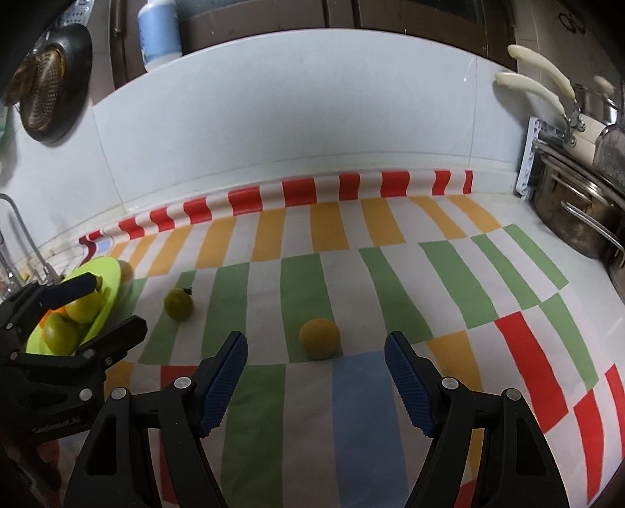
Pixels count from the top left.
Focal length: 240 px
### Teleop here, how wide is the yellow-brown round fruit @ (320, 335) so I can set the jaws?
1.1 inches

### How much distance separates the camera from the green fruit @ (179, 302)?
7.2 inches

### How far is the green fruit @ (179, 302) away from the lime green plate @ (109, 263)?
7.3 inches

